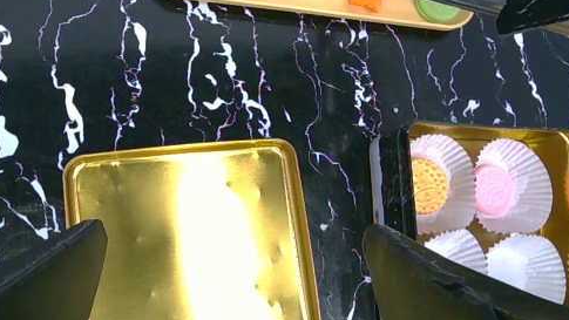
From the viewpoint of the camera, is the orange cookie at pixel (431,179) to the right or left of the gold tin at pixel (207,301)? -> Right.
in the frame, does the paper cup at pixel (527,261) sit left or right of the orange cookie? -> Right.
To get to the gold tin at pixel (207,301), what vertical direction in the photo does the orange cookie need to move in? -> Down.
